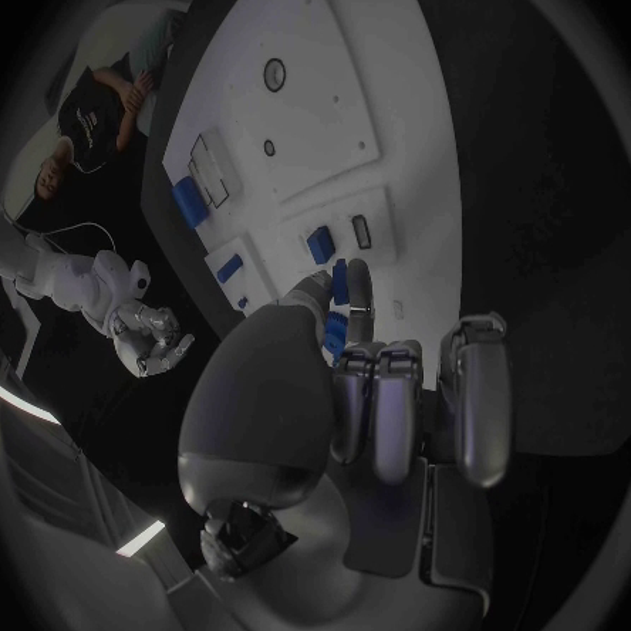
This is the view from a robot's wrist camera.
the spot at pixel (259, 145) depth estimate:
14.4 cm
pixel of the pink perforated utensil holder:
can't see any pink perforated utensil holder
